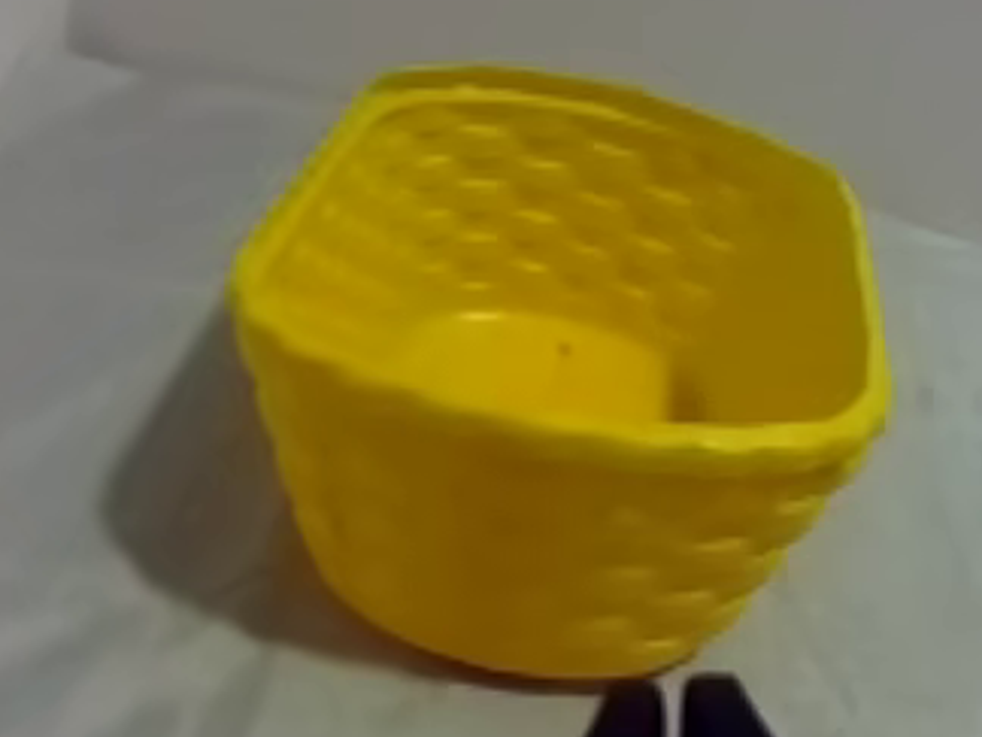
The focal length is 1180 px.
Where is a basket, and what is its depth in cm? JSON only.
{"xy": [553, 292], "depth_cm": 51.0}
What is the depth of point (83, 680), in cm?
32.1
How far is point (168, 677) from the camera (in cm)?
33.1
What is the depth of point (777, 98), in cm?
66.0
